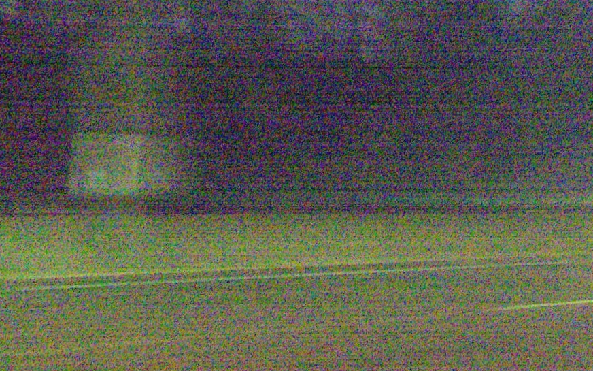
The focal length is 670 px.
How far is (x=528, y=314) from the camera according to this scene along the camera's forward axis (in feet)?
25.2

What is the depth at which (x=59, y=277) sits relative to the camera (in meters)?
11.2

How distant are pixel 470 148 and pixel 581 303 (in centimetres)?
4189

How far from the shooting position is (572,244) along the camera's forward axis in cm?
1481

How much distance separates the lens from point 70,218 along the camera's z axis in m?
11.7

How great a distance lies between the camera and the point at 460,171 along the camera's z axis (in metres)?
46.2

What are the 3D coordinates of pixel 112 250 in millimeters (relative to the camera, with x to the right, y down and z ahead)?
(-2913, 1029, 11741)

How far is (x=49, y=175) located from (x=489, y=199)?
26.6m

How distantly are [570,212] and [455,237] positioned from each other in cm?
332

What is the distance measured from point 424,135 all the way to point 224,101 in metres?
14.5

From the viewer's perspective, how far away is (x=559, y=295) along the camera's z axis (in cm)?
852

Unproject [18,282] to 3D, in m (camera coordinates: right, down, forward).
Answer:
(-3.86, 1.33, 10.48)

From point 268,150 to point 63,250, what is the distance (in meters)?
32.2

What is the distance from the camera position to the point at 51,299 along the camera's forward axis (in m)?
8.99

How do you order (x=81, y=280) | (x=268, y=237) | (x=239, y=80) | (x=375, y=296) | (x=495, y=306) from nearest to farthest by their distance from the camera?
(x=495, y=306), (x=375, y=296), (x=81, y=280), (x=268, y=237), (x=239, y=80)

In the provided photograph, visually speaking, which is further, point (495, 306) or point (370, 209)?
point (370, 209)

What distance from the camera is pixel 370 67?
202 ft

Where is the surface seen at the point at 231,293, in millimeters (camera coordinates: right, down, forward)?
(-827, 1396, 9317)

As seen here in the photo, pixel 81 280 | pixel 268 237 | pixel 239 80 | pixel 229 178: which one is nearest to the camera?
pixel 81 280

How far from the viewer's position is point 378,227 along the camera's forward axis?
1333 cm

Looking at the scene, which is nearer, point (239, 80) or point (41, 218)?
point (41, 218)

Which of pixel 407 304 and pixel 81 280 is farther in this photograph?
pixel 81 280

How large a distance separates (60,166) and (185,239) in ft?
89.6
